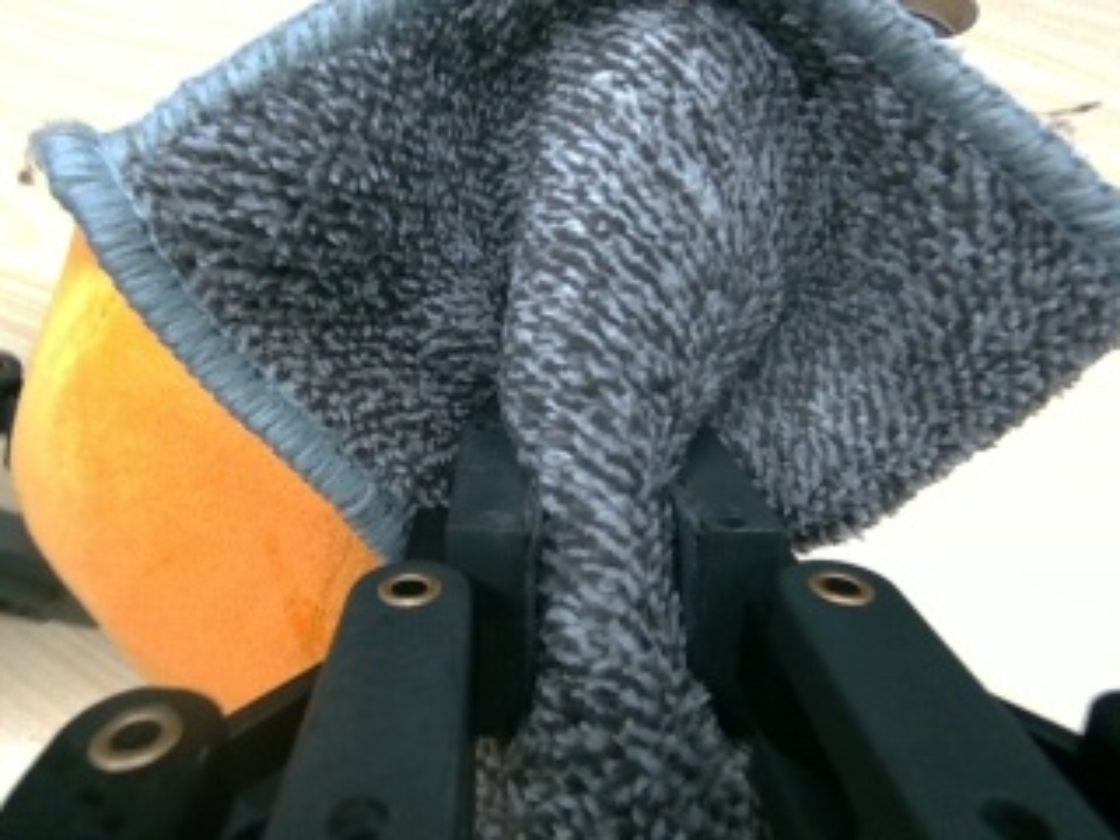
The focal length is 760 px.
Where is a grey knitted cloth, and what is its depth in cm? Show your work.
Pixel: (652, 218)
Edge pixels: (347, 515), (989, 84)
Span in pixels = sqrt((989 - 347)^2 + (515 - 84)^2) = 773 px
Actual span ≈ 8.7 cm
Depth = focal length * actual span / span in pixels = 760 * 8.7 / 773 = 8.6 cm
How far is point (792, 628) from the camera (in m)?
0.067
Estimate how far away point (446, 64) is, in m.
0.090
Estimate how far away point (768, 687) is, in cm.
7.3
